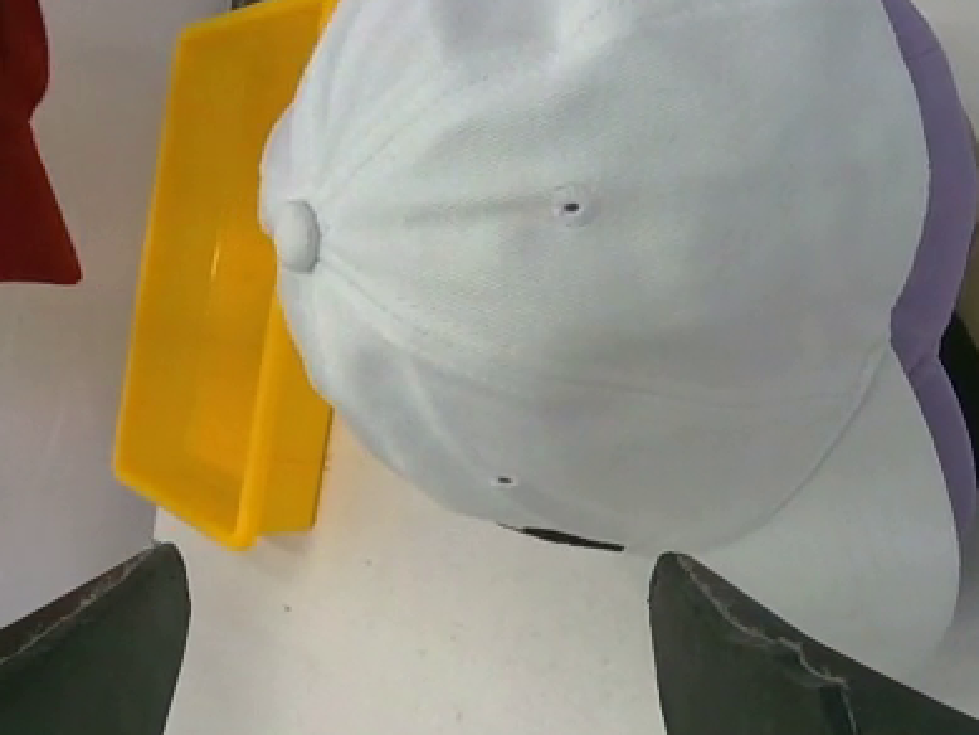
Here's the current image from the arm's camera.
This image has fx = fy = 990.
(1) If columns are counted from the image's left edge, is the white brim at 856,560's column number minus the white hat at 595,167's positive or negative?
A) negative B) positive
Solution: B
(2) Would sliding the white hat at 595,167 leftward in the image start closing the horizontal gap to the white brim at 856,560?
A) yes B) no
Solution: B
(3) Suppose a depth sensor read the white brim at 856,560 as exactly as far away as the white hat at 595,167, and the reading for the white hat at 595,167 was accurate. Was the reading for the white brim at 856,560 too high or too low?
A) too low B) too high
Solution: A
